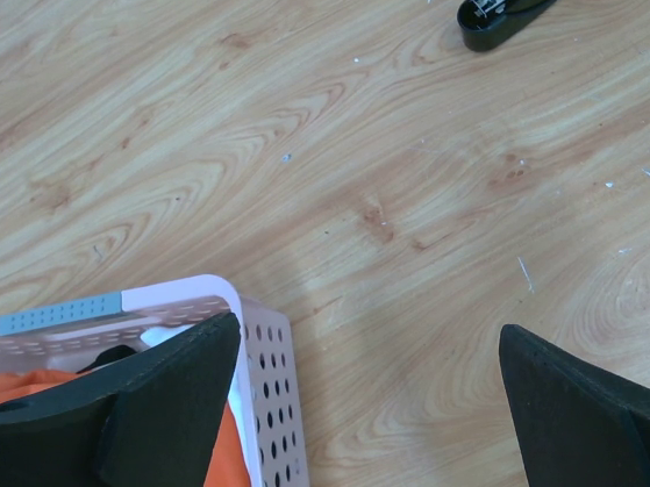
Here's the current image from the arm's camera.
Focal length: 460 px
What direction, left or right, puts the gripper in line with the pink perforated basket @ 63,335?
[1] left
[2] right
1
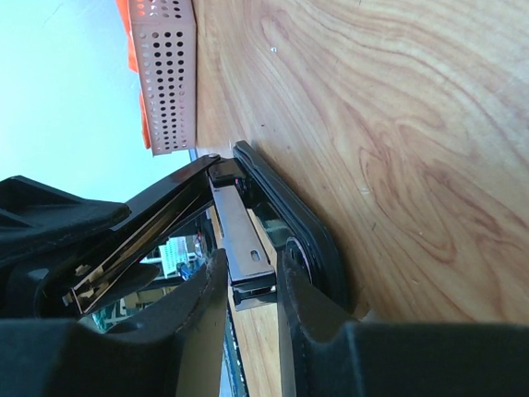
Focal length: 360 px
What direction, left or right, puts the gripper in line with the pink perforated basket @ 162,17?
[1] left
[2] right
1
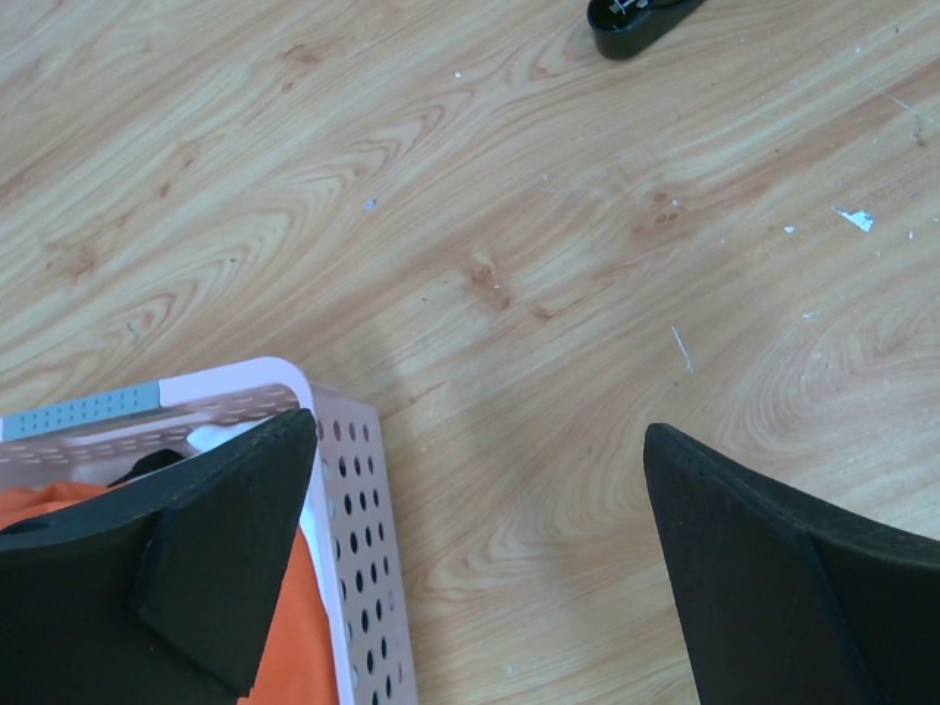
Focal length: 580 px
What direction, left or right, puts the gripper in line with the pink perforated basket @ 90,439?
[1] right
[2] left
2
